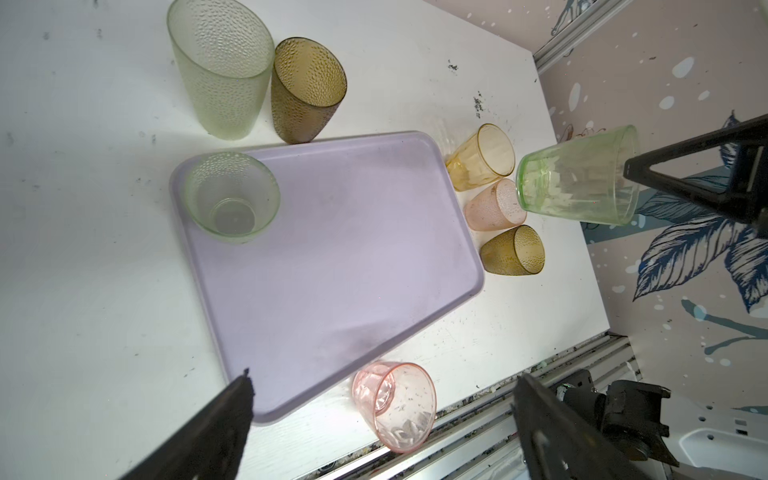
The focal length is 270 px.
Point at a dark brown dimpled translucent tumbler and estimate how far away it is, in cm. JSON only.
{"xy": [308, 72], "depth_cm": 32.2}
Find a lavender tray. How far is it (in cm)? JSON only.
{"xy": [361, 264], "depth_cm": 36.0}
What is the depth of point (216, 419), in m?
0.074
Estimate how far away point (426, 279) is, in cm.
40.4
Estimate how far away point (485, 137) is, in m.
0.434
